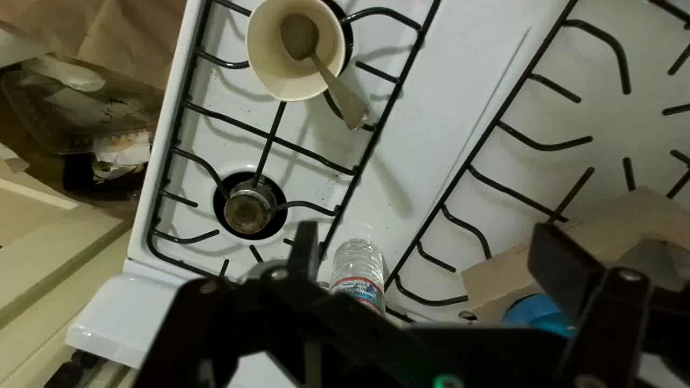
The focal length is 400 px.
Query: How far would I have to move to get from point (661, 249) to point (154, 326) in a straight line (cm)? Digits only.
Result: 57.9
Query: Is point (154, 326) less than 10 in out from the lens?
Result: Nope.
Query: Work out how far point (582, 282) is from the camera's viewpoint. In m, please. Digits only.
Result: 0.126
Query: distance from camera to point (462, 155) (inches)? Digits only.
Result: 18.4
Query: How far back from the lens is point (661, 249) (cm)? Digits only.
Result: 37.5
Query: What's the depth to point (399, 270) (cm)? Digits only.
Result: 53.1
